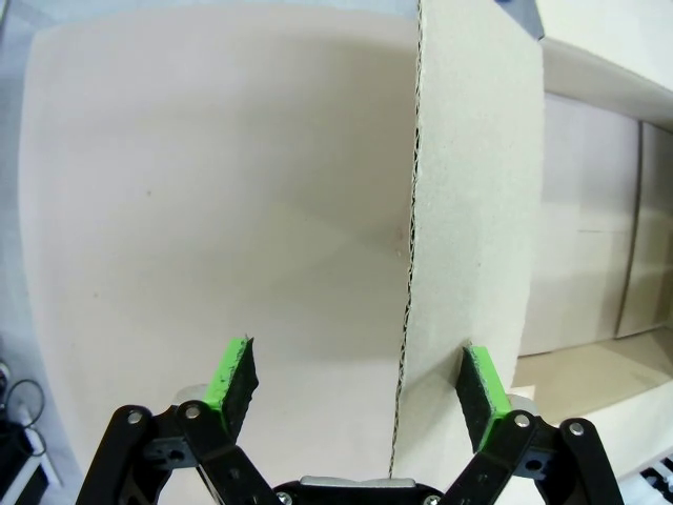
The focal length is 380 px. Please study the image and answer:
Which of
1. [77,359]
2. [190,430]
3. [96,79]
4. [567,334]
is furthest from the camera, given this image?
[567,334]

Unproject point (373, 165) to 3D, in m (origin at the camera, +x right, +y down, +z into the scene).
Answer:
(0.027, -0.068, 0.276)

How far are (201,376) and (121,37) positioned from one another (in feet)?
0.927

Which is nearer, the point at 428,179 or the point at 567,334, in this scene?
the point at 428,179

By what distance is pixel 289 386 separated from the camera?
308 millimetres

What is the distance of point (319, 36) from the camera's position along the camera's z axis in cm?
24.9

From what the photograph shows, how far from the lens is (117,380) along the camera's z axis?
28.7 cm

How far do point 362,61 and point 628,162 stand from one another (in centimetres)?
28.7

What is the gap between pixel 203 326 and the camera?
287mm

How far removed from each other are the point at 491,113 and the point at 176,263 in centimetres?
23.9

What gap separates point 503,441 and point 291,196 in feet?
0.733

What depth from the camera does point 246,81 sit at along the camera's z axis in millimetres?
250

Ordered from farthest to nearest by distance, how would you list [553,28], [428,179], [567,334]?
1. [567,334]
2. [553,28]
3. [428,179]

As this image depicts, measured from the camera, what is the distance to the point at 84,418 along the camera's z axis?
0.954 feet

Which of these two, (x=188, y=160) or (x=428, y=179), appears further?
(x=188, y=160)

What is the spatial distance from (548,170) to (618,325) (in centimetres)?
21.1

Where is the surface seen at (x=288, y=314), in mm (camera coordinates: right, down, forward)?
(-37, 43, 293)

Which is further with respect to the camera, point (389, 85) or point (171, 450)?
point (389, 85)

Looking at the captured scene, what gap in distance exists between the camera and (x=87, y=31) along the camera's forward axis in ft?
0.719

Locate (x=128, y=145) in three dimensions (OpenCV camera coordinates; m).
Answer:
(-0.155, -0.084, 0.248)

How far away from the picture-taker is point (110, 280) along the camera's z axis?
0.880 feet

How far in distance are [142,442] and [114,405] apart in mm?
274

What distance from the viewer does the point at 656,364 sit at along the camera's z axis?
28.2cm
